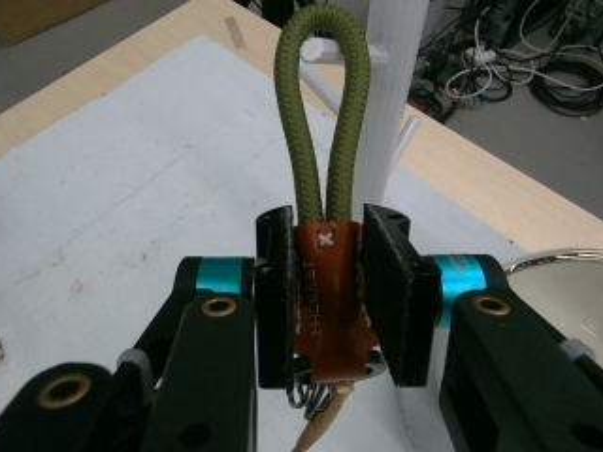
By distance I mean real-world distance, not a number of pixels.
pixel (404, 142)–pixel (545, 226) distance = 17 cm
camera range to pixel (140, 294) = 31 cm
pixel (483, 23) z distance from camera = 136 cm
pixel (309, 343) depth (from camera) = 11 cm
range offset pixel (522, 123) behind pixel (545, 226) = 89 cm
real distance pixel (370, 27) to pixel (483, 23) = 146 cm
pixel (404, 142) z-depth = 25 cm
